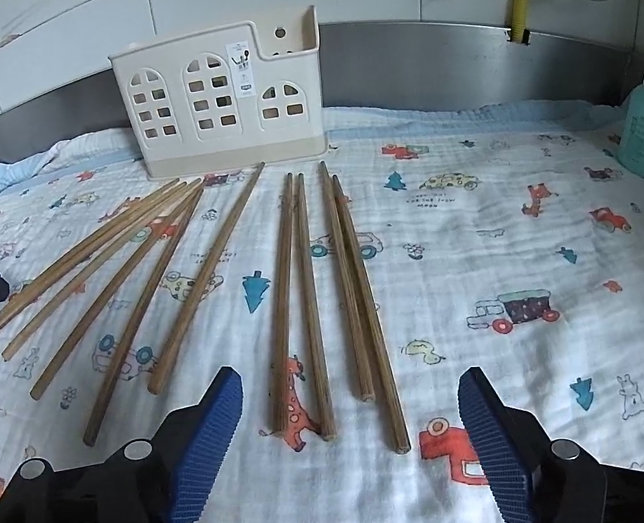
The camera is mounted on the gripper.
The point at 40,189 — depth in inches? It's roughly 16.5 inches from the lens.
How far away from the viewer does the point at 76,146 sit in inches? Roughly 17.6 inches.
Measure the point at 249,135 to the point at 40,189, straight line. In inches, please. About 12.7 inches.
For the point at 249,135 and the point at 414,366, which is farther from the camera? The point at 249,135 is further.
